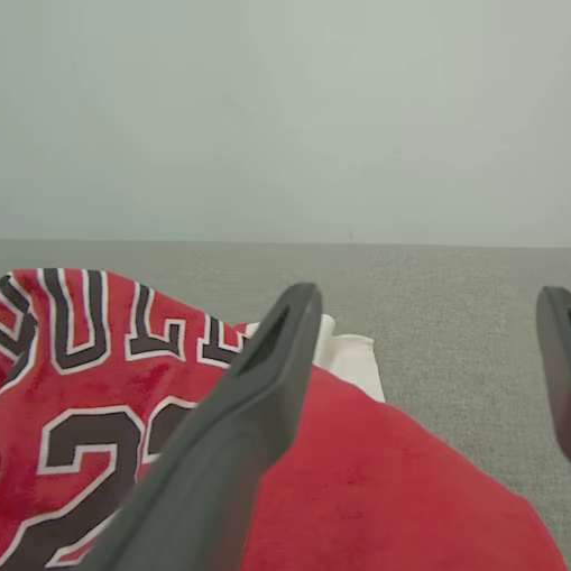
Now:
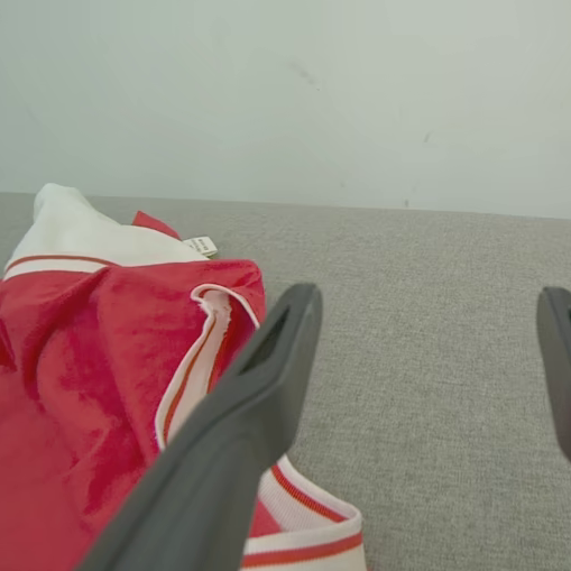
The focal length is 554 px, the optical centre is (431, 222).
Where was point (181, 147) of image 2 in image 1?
[117, 185]
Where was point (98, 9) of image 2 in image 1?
[28, 48]
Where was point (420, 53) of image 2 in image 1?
[357, 88]
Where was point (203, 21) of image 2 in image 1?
[138, 59]
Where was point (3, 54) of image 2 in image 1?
out of view
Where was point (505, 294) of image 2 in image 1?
[435, 327]
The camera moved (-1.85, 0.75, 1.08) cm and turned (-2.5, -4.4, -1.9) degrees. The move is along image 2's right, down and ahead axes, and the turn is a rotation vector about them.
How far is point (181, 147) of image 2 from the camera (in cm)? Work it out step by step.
Match in image 1: (117, 185)
Lens distortion: small
Corrected for the turn = (117, 185) rotated by (2.5, 4.4, 1.9) degrees = (172, 153)
Shift in x = 172 - 181 = -9 px, too small to triangulate
Depth: about 77.8 cm
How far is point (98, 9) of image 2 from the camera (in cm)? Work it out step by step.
Match in image 1: (28, 48)
Lens distortion: too large to triangulate
Depth: about 70.5 cm
